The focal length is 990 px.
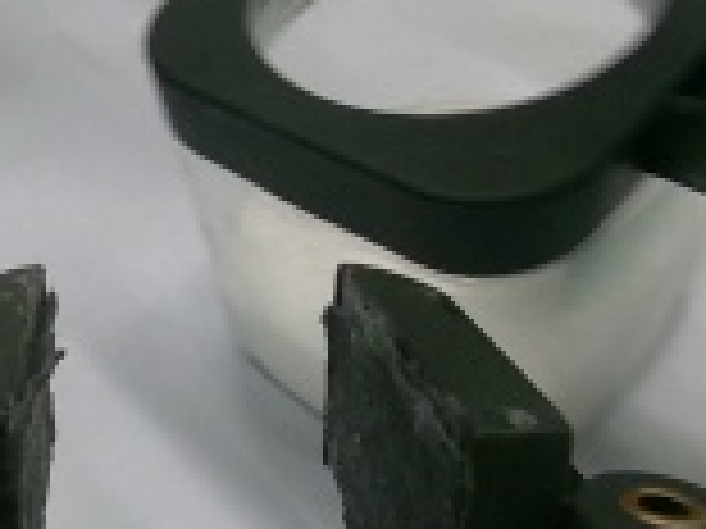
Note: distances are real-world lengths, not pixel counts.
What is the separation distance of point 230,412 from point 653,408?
3.07 inches

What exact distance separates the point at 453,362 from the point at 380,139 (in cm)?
5.0

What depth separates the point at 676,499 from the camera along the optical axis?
0.254ft

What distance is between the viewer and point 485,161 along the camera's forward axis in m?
0.126

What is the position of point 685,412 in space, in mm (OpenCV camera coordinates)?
(58, 27, 196)

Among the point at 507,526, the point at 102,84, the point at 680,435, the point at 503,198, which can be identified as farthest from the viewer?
the point at 102,84

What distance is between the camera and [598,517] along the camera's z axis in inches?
2.91

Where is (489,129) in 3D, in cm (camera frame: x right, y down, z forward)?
(1.6, -1.6, 12.9)

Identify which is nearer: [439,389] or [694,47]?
[439,389]

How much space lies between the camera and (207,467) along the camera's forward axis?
19.2cm

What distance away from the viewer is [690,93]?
0.131 m

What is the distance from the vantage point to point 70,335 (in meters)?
0.215

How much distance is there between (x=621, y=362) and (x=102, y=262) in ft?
0.368

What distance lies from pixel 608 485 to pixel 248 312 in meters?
0.123

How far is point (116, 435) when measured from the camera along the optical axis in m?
0.198

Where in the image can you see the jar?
(448, 93)

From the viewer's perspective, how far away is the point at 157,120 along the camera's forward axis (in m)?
0.260

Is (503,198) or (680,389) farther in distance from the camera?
(680,389)
